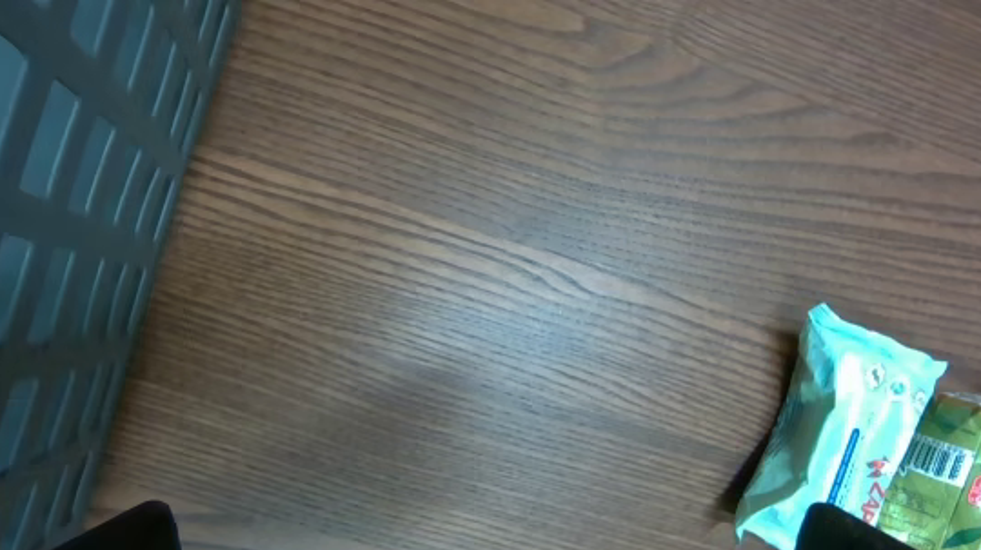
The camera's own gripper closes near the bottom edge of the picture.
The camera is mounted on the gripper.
Question: left/right distance from the fingertips to the teal packet at (863,380)
Give it in inches.
Answer: It comes to 7.4 in right.

Question: Ignoring left-right and up-down, how far ahead of the fingers along the tool axis is the green packet at (969,509), in inches?
Answer: Approx. 6.0 in.

Question: The gripper needs to line up with the green packet at (969,509); what side-to-side move does that take, in inches?
Answer: Around 9.7 in right.

Question: What is the remaining forward travel for the fingers to reach the teal packet at (863,380), in inches?
Answer: Roughly 6.9 in ahead of the tips.

